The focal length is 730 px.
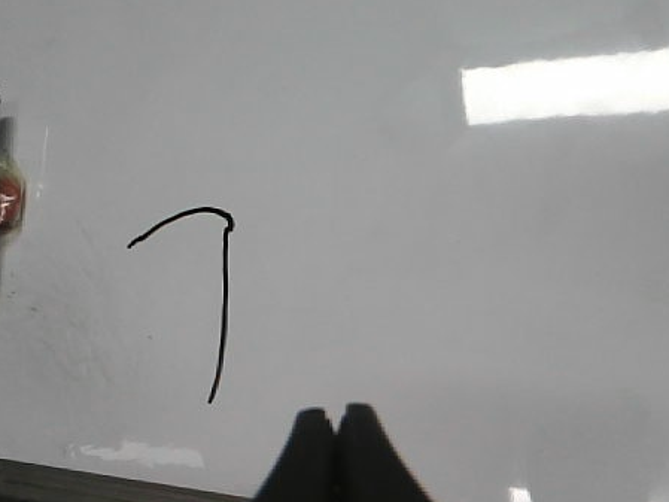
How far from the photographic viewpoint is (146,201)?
0.398 metres

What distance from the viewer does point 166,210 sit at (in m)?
0.392

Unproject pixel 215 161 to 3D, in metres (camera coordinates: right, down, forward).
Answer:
(-0.063, -0.047, 0.389)

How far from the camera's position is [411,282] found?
0.333 metres

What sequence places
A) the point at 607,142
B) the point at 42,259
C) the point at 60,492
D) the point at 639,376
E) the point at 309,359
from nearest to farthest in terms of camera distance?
the point at 639,376, the point at 607,142, the point at 309,359, the point at 60,492, the point at 42,259

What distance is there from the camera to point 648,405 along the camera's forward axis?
286 mm

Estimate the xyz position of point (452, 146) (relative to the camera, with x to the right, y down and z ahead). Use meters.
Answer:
(0.055, -0.049, 0.343)

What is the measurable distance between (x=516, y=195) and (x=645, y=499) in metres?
0.134

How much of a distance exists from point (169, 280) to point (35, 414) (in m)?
0.101

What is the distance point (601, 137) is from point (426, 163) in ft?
0.253

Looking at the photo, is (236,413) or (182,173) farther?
(182,173)

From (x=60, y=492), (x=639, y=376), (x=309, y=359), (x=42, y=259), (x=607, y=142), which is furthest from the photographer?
(x=42, y=259)

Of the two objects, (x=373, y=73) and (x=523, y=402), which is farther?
(x=373, y=73)

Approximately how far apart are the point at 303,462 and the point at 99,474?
0.304 metres

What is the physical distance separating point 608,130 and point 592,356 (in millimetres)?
99

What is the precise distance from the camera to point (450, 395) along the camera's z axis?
314mm

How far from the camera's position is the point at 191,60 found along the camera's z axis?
16.27 inches

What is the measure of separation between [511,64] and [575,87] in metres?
0.032

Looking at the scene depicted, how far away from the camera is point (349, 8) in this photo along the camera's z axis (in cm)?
38.4

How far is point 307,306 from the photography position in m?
0.348

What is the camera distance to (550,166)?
324 mm

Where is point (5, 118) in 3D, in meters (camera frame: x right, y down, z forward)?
(-0.202, -0.081, 0.452)

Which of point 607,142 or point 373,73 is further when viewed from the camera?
point 373,73
